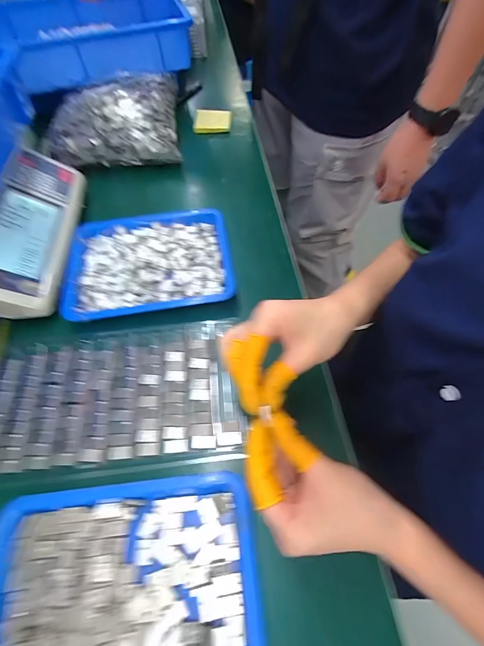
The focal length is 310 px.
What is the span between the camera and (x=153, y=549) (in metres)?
0.265

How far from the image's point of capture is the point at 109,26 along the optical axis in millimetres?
689

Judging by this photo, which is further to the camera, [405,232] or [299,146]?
[299,146]

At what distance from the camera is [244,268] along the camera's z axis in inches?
17.01

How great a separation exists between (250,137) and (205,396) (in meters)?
0.536

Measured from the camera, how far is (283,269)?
0.446 metres

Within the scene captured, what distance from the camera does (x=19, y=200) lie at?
42.5 centimetres

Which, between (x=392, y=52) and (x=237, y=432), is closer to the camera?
(x=237, y=432)

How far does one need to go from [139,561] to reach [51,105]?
704 millimetres

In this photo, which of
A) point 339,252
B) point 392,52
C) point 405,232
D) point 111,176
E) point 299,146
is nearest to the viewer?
point 405,232

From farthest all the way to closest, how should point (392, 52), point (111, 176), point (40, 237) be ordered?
point (111, 176)
point (392, 52)
point (40, 237)

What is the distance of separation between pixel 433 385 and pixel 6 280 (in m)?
0.450

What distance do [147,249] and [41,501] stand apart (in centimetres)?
31.5

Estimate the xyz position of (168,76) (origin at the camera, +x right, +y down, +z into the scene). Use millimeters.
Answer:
(-147, -497, 615)

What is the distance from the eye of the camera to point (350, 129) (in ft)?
1.827

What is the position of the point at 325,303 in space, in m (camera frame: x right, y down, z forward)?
(0.070, -0.016, 0.259)

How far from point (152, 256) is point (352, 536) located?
0.388 metres

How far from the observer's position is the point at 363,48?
0.461 metres

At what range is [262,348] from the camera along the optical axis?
0.240 meters

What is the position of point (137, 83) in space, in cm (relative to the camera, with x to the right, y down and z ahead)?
(-19.1, -43.8, 56.0)

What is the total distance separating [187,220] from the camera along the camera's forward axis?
18.41 inches

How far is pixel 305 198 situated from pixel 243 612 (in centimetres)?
70.6

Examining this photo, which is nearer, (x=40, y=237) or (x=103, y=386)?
(x=103, y=386)
